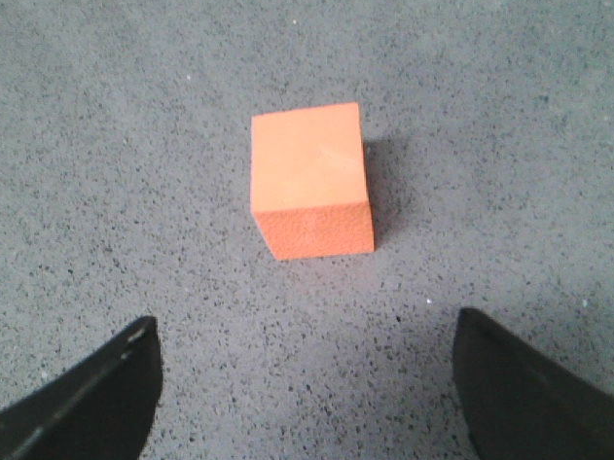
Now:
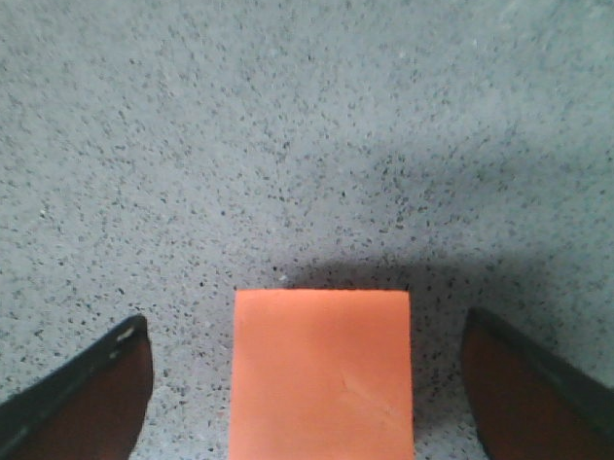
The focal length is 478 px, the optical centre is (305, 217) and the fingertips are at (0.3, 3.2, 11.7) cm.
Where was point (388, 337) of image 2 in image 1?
[346, 126]
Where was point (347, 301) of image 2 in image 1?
[320, 112]
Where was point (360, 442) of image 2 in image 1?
[331, 177]
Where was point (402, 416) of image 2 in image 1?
[356, 162]
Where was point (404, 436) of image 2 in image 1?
[358, 171]
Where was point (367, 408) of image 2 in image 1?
[334, 161]
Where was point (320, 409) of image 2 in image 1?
[306, 165]
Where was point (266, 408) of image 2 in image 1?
[272, 169]
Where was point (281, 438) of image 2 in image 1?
[282, 181]
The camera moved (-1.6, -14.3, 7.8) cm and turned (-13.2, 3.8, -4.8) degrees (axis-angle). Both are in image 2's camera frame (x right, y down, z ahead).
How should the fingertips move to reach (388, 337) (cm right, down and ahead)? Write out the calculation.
Match in image 1: (346, 126)
Lens distortion: small
With the camera's turn undone = (346, 126) rotated by (13.2, -3.8, 4.8) degrees = (329, 8)
Parallax in y = 8 − 337 = -329 px
Pixels from centre = 8 − 217 = -209 px
Depth = (focal length × move down − pixels from centre × move ahead) / parallax = (478 × (-14.3) − (-209) × 7.8) / (-329) = (-6835.4 − (-1630.2)) / (-329) = -5205.2 / (-329) = 15.8 cm
Right of the camera = (x − centre x) × depth / focal length = (388 − 305) × 15.8 / 478 = 2.7 cm
Down from the camera = (y − centre y) × depth / focal length = (337 − 217) × 15.8 / 478 = 4.0 cm
Offset = (right, down, depth) − fingertips = (2.7, 4.0, 15.8) − (0.3, 3.2, 11.7) = (2.4, 0.8, 4.1) cm
Between the fingers? no
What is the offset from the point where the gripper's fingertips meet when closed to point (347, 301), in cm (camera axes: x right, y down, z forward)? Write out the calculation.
Match in image 1: (320, 112)
Lens distortion: small
With the camera's turn undone = (320, 112) rotated by (13.2, -3.8, 4.8) degrees = (302, -11)
Parallax in y = -11 − 301 = -312 px
Pixels from centre = -11 − 217 = -228 px
Depth = (focal length × move down − pixels from centre × move ahead) / parallax = (478 × (-14.3) − (-228) × 7.8) / (-312) = (-6835.4 − (-1778.4)) / (-312) = -5057 / (-312) = 16.2 cm
Right of the camera = (x − centre x) × depth / focal length = (347 − 305) × 16.2 / 478 = 1.4 cm
Down from the camera = (y − centre y) × depth / focal length = (301 − 217) × 16.2 / 478 = 2.8 cm
Offset = (right, down, depth) − fingertips = (1.4, 2.8, 16.2) − (0.3, 3.2, 11.7) = (1.1, -0.4, 4.5) cm
Between the fingers? no
